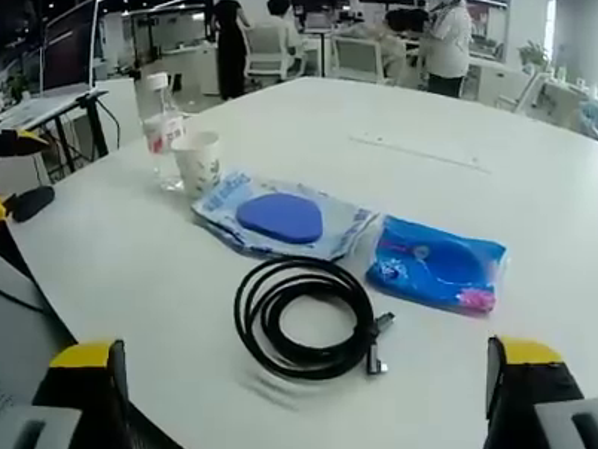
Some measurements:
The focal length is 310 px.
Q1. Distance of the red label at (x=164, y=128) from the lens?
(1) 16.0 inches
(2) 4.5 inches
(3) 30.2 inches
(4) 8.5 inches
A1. 1

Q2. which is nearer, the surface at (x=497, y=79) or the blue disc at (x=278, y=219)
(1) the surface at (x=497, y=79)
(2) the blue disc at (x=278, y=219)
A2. 2

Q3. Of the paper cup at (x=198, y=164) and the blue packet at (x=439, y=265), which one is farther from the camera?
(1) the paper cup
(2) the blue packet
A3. 1

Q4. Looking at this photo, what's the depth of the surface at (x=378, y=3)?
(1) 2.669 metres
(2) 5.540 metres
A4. 1

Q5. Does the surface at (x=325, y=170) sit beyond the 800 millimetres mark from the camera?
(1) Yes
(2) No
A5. 2

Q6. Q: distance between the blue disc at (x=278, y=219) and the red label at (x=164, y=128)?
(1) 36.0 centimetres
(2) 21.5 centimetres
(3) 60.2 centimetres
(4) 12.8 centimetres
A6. 2

